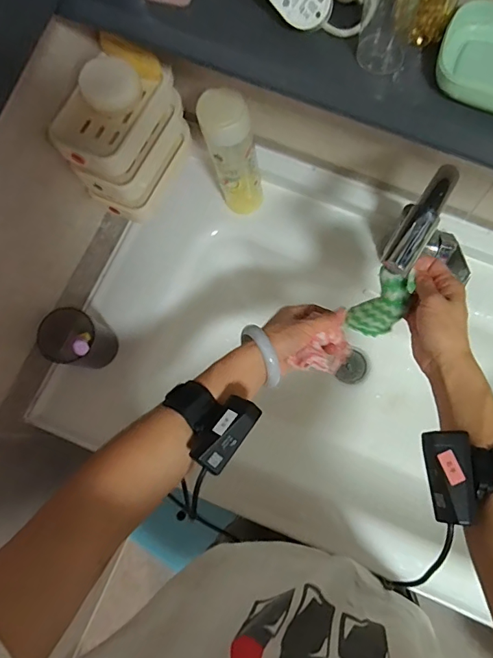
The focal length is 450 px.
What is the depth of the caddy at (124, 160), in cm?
53.9
